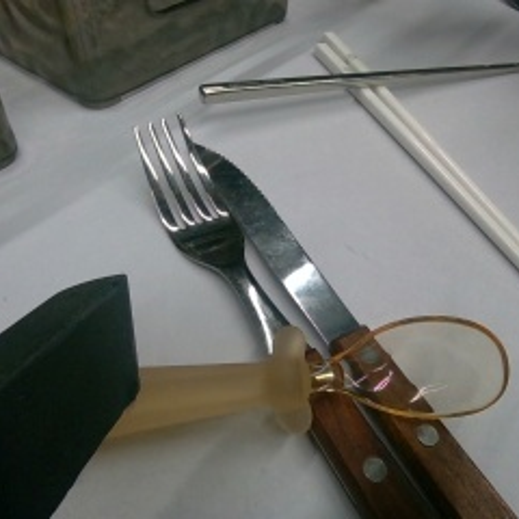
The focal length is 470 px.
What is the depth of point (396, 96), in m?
0.254
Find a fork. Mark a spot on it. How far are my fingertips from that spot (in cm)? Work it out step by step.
Where the fingertips would meet: at (358, 291), depth ≈ 11.4 cm
Fork: at (202, 228), depth ≈ 16.6 cm
Ahead = object depth - fingertip depth = 16.6 - 11.4 = 5.2 cm
Right of the fingertips ≈ -5.1 cm
Down from the fingertips ≈ -1.9 cm
Total distance = √(ahead² + right² + down²) = √(5.2² + (-5.1)² + (-1.9)²) = 7.5 cm
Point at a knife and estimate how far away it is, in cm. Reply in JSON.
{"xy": [453, 483], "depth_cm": 11.3}
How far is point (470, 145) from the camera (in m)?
0.233
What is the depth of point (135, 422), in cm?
11.0
